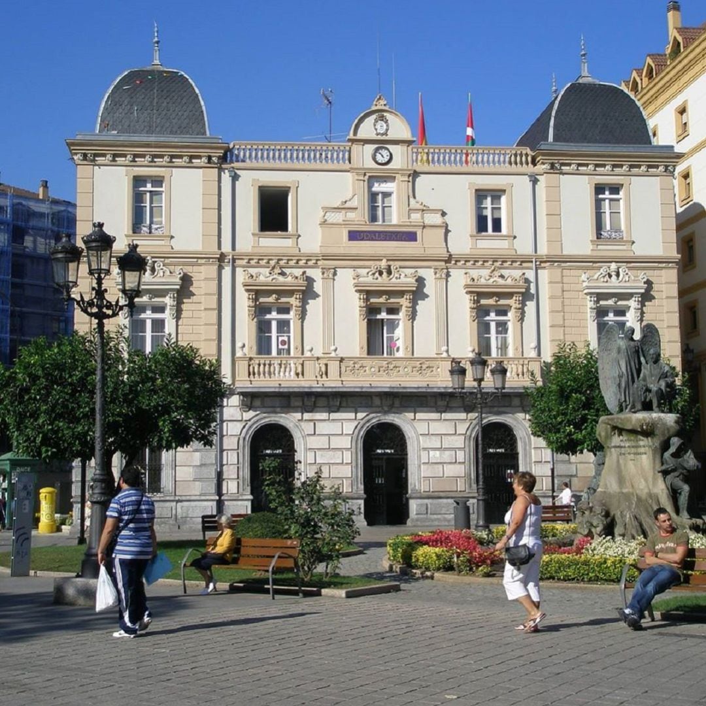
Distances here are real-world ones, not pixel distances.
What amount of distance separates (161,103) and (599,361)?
2152cm

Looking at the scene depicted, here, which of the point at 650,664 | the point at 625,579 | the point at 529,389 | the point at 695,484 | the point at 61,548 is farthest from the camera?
the point at 695,484

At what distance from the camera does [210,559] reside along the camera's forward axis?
1522 cm

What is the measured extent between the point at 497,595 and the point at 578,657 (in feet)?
18.3

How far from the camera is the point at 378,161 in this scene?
35312 mm

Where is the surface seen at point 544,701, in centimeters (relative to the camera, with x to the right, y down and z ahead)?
(144, 263, 788)

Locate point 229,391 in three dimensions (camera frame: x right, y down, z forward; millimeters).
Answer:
(-3953, 1227, 33500)

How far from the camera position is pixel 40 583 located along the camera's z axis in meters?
17.3

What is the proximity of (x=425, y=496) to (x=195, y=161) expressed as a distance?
13.3 metres

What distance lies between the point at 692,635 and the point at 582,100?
29.4 meters

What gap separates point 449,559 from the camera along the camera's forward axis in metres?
17.6

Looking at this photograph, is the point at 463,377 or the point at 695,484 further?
the point at 695,484

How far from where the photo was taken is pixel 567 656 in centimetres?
969

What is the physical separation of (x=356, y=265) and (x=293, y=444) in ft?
20.6

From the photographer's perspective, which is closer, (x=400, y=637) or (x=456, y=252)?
(x=400, y=637)

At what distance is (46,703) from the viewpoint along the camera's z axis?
7781 millimetres

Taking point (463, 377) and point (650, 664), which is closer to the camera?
point (650, 664)

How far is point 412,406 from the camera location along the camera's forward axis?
34219 millimetres

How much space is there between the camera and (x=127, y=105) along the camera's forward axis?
3509cm

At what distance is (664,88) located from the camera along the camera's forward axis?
44.2 meters

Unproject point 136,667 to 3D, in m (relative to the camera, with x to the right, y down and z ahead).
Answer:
(-1.90, 2.76, 9.15)

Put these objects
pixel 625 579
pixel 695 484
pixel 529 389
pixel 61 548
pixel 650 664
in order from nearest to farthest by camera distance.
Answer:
pixel 650 664 < pixel 625 579 < pixel 61 548 < pixel 529 389 < pixel 695 484

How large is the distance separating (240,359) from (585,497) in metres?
14.8
